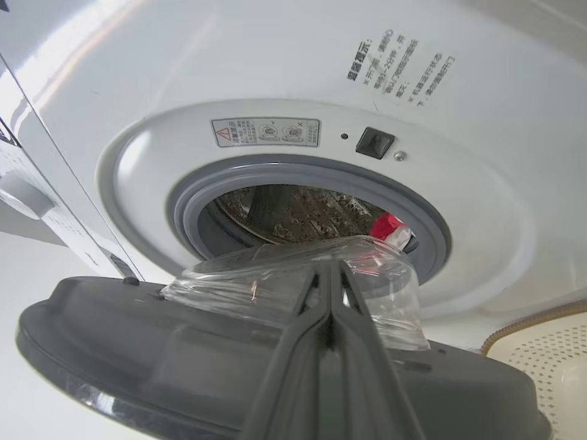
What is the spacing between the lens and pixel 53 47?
0.182 meters

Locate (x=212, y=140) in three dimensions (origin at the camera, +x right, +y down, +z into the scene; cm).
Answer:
(-6.3, -6.2, 24.7)

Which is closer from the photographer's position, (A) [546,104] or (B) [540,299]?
(A) [546,104]

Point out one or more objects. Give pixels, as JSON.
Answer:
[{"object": "grey rubber ring", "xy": [309, 168]}, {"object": "clothes", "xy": [387, 225]}]

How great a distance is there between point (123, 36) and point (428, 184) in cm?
22.4

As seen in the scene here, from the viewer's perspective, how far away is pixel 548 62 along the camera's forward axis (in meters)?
0.134

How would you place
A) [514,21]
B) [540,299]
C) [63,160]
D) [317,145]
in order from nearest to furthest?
[514,21]
[317,145]
[63,160]
[540,299]

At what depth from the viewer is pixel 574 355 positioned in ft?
1.353

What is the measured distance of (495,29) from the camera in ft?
0.427

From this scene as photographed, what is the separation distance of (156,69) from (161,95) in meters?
0.018

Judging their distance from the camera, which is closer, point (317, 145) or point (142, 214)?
point (317, 145)

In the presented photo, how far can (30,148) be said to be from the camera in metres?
0.269

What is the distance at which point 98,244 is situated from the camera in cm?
43.1

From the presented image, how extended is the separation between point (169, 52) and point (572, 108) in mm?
218

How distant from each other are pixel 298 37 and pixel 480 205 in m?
0.203

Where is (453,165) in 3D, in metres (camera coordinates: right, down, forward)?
(0.121, -0.042, 0.220)

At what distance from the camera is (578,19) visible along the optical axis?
5.86 inches

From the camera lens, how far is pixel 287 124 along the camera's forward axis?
0.221 meters
